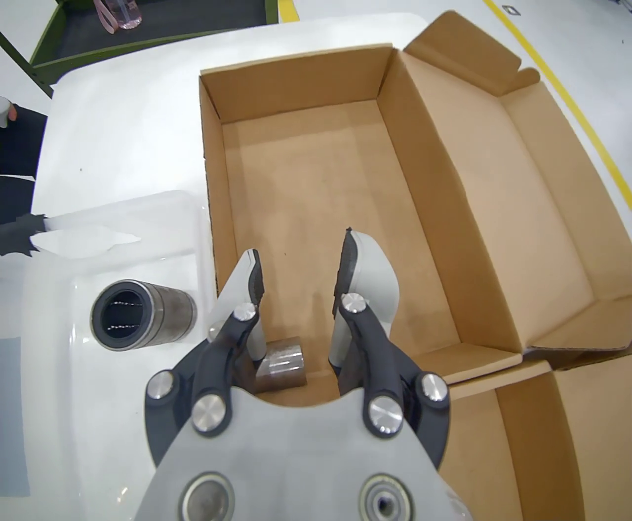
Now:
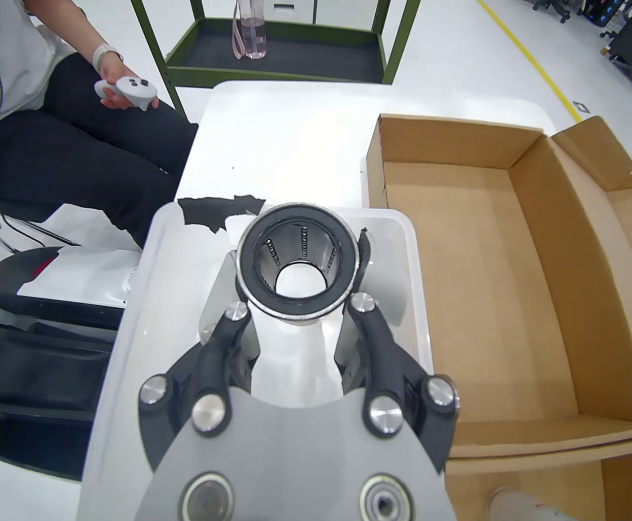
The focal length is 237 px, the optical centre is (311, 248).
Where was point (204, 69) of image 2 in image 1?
[73, 57]
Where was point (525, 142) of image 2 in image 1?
[380, 62]
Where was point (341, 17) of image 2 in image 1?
out of view
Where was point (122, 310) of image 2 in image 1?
hidden
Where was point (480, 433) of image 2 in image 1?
[327, 386]
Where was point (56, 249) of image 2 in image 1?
out of view
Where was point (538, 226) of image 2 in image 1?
[404, 156]
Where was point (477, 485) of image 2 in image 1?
hidden
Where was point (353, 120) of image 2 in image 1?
hidden
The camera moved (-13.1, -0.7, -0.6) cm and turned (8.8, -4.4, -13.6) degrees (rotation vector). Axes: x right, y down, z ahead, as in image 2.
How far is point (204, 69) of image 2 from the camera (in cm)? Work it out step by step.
Same point in image 1: (73, 57)
Lens distortion: too large to triangulate
Depth by eye ≈ 62.4 cm
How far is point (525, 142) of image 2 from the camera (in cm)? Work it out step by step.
Same point in image 1: (380, 62)
Lens distortion: too large to triangulate
Depth by eye ≈ 27.5 cm
